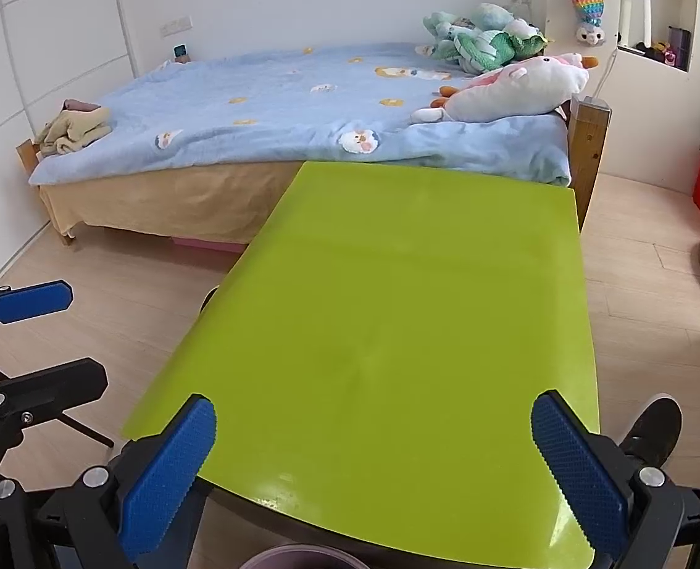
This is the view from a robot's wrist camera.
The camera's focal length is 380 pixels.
Q: Is pixel (x=531, y=119) out past 100cm from the camera?
A: No
Q: How much extra distance from the camera does pixel (x=431, y=89) have compared with pixel (x=189, y=384)?
A: 64.1cm
Q: Pixel (x=683, y=229) is how far from pixel (x=189, y=384)?
A: 165.3cm
Q: So how far away from us is pixel (x=239, y=115) in this picture?
A: 93.2cm
Q: How much is the distance from pixel (x=239, y=115) to pixel (x=531, y=119)?
A: 73.2cm
Q: What's the depth of pixel (x=412, y=182) in this frame?
A: 61.6cm
Q: Range to pixel (x=683, y=229)?
A: 105.1cm
